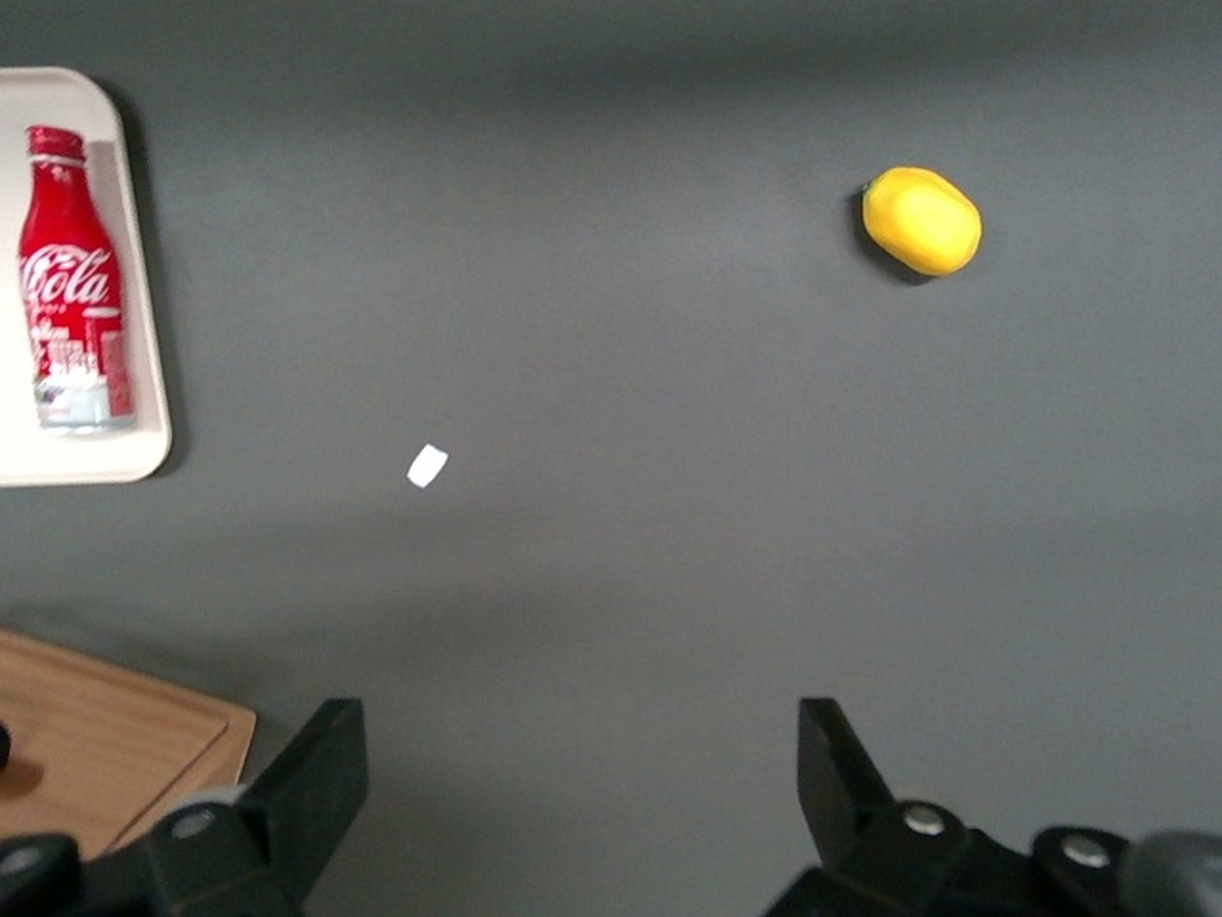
Give the true size of the bottle at [65, 253] along its longest axis. [cm] Just the number.
18.9

